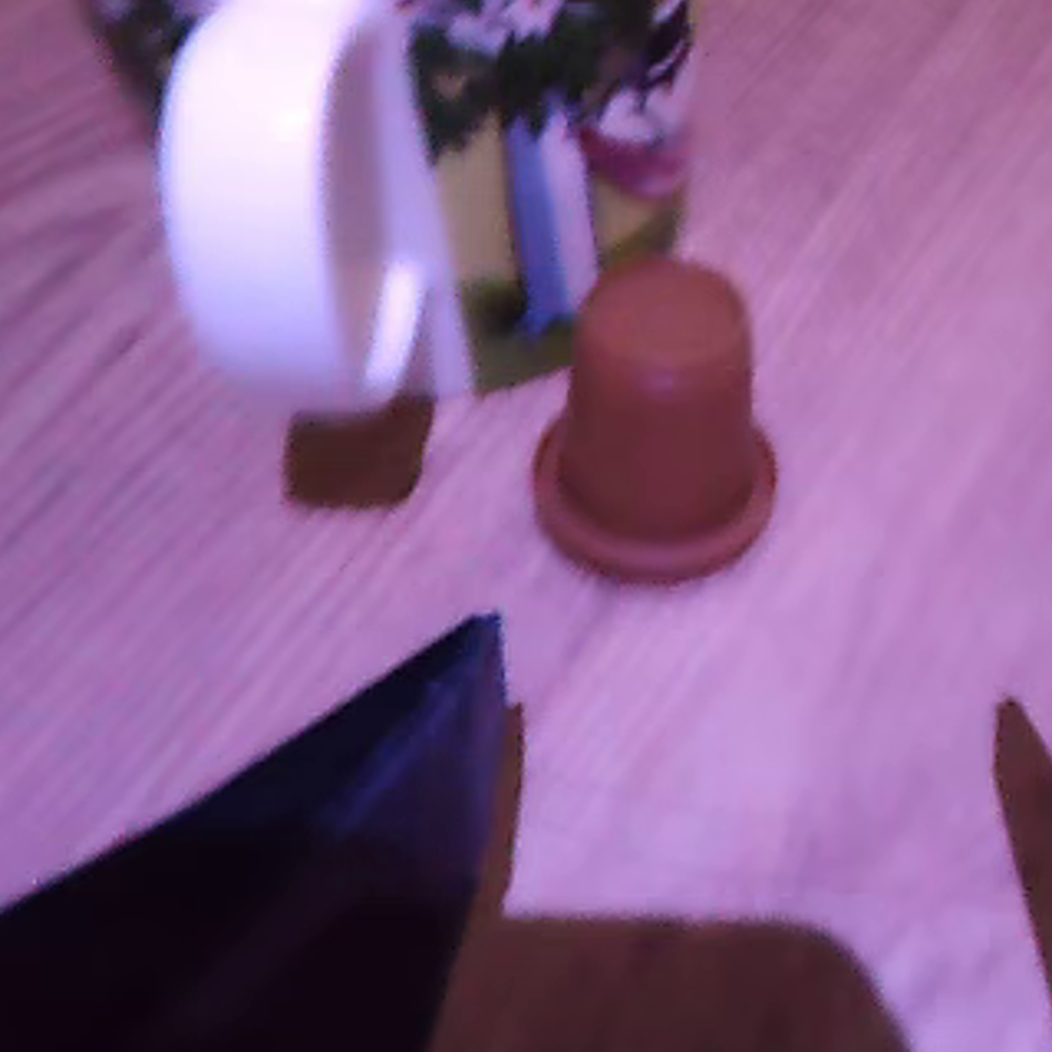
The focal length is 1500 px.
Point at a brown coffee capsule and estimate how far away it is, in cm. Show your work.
Location: (654, 469)
Endpoints: (654, 262), (654, 578)
Apparent size = 578 - 262 = 316 px
Real size ~ 3.7 cm
Depth = focal length * real size / apparent size = 1500 * 3.7 / 316 = 17.6 cm
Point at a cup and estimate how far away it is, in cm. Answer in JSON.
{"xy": [347, 64], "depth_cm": 14.6}
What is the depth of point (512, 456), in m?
0.191
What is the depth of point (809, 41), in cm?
26.3
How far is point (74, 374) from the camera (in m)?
0.202
